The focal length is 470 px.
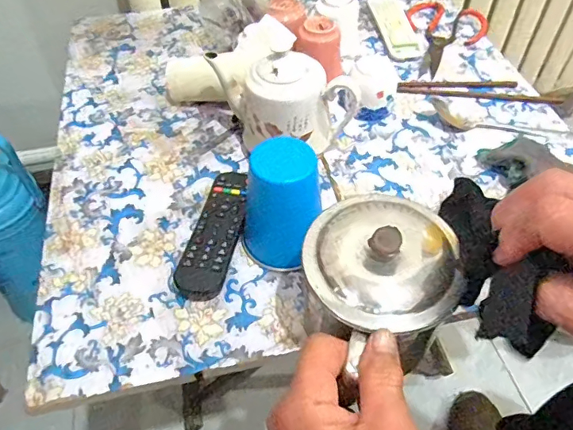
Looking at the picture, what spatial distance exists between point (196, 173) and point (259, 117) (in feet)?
0.33

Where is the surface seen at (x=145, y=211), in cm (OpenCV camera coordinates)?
(-14.6, -0.4, 49.0)

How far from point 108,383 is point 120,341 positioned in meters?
0.04

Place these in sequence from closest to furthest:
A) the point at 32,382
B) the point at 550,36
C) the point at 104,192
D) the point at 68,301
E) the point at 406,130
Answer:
the point at 32,382 < the point at 68,301 < the point at 104,192 < the point at 406,130 < the point at 550,36

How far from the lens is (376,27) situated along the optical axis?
697 mm

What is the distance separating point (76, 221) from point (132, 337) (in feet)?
0.50

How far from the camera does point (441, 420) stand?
841mm

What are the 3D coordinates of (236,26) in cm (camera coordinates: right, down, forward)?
(-6.7, -24.9, 62.6)

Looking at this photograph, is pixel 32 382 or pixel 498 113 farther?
pixel 498 113

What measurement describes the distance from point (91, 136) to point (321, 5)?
0.34 metres

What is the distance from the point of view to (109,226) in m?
0.48

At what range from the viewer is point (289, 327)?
1.329 feet

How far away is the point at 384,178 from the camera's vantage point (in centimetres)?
51.6

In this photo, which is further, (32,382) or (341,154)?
(341,154)

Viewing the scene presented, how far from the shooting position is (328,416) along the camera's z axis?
0.851 ft

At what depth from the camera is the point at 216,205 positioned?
474mm

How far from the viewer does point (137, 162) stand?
1.762 feet

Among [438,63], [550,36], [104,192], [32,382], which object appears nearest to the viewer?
[32,382]

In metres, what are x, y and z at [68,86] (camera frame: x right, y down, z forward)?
(-0.289, -0.171, 0.628)

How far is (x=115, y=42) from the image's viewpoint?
2.272 feet

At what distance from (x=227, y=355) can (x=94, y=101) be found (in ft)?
1.29

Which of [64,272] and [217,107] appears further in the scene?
[217,107]

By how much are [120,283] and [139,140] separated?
0.20 m
